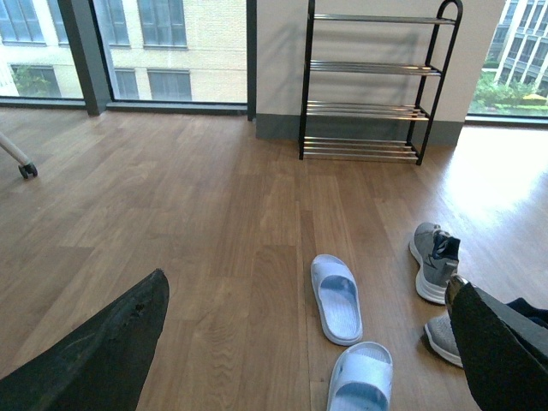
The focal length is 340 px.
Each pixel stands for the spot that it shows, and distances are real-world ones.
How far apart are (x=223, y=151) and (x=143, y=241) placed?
659 mm

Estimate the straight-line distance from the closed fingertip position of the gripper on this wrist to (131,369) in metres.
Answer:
0.050

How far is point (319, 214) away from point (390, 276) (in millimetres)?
302

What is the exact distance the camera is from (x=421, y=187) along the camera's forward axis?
1207mm

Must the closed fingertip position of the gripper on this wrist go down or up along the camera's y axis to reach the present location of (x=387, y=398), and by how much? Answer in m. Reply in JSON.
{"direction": "down", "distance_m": 0.277}

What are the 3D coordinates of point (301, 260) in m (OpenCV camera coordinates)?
(0.071, 0.127, 0.865)

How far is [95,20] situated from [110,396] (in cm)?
216.8

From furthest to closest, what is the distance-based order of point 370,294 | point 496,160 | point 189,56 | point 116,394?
point 189,56 → point 496,160 → point 370,294 → point 116,394

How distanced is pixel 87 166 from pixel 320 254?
98.5cm

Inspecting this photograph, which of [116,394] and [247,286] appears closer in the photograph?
[116,394]

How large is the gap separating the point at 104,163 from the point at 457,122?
59.19 inches

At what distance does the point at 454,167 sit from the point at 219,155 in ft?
3.131

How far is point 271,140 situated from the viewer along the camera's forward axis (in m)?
1.584

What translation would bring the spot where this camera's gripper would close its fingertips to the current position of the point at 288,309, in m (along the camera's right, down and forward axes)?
(0.022, 0.191, 0.628)

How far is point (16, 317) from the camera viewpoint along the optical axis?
0.690 meters

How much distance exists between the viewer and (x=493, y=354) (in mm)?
79

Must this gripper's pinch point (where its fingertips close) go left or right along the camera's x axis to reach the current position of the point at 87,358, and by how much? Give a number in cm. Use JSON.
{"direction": "left", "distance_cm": 4.5}

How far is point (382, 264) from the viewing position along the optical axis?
0.859 m

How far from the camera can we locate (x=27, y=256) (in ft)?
2.801

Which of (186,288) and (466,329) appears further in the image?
(186,288)

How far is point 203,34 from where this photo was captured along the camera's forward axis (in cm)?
175.8

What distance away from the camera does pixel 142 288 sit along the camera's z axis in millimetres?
87

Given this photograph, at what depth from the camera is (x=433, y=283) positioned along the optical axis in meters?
0.768

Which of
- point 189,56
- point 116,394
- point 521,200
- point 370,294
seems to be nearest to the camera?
point 116,394

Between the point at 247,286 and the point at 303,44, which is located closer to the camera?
the point at 247,286

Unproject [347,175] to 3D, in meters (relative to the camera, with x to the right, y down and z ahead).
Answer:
(0.275, -0.129, 1.278)

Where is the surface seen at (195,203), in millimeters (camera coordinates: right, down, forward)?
(-250, -22, 1096)
